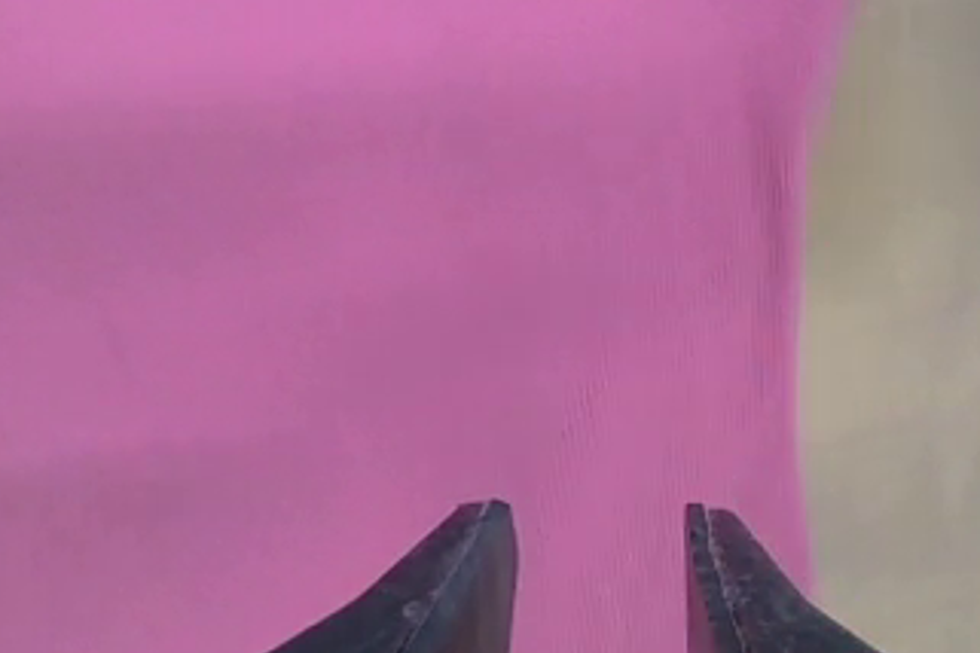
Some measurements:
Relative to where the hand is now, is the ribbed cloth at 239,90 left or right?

left

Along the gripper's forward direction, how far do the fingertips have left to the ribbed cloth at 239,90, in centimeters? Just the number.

9.1

